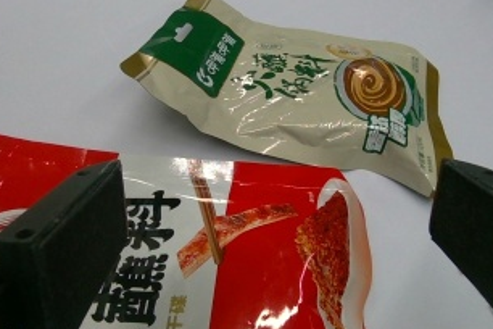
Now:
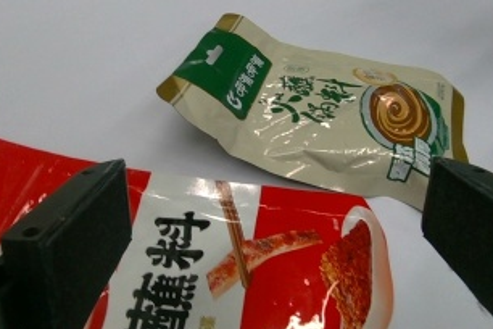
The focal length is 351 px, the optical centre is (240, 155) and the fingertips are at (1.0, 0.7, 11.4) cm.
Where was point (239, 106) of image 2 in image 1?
[211, 83]
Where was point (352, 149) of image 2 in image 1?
[326, 122]
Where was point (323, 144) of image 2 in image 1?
[297, 118]
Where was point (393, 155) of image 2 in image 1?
[368, 126]
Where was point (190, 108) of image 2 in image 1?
[158, 85]
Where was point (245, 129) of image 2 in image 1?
[217, 107]
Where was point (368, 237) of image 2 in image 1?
[344, 209]
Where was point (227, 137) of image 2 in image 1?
[198, 114]
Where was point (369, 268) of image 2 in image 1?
[346, 239]
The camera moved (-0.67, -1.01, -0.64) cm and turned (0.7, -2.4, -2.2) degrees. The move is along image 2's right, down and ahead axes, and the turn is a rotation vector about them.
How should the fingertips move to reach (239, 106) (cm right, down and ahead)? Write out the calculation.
In image 1: (211, 83)
Lens distortion: small
Corrected for the turn = (211, 83) rotated by (-0.7, 2.4, 2.2) degrees = (228, 87)
Parallax in y = 87 - 106 = -19 px
Pixels from centre = 87 - 155 = -68 px
Depth = (focal length * move down - pixels from centre * move ahead) / parallax = (351 * (-1.01) - (-68) * (-0.64)) / (-19) = (-354.51 - 43.52) / (-19) = -398.03 / (-19) = 20.9 cm
Right of the camera = (x - centre x) * depth / focal length = (239 - 240) * 20.9 / 351 = -0.1 cm
Down from the camera = (y - centre y) * depth / focal length = (106 - 155) * 20.9 / 351 = -2.9 cm
From the fingertips = (right, down, depth) - fingertips = (-0.1, -2.9, 20.9) - (1.0, 0.7, 11.4) = (-1.1, -3.6, 9.5) cm
Would closing now pinch that exact spot? no
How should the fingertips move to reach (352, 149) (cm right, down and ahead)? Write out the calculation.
In image 1: (326, 122)
Lens distortion: small
Corrected for the turn = (326, 122) rotated by (-0.7, 2.4, 2.2) degrees = (343, 130)
Parallax in y = 130 - 149 = -19 px
Pixels from centre = 130 - 155 = -25 px
Depth = (focal length * move down - pixels from centre * move ahead) / parallax = (351 * (-1.01) - (-25) * (-0.64)) / (-19) = (-354.51 - 16) / (-19) = -370.51 / (-19) = 19.5 cm
Right of the camera = (x - centre x) * depth / focal length = (352 - 240) * 19.5 / 351 = 6.2 cm
Down from the camera = (y - centre y) * depth / focal length = (149 - 155) * 19.5 / 351 = -0.3 cm
From the fingertips = (right, down, depth) - fingertips = (6.2, -0.3, 19.5) - (1.0, 0.7, 11.4) = (5.2, -1.0, 8.1) cm
Would closing now pinch that exact spot? no
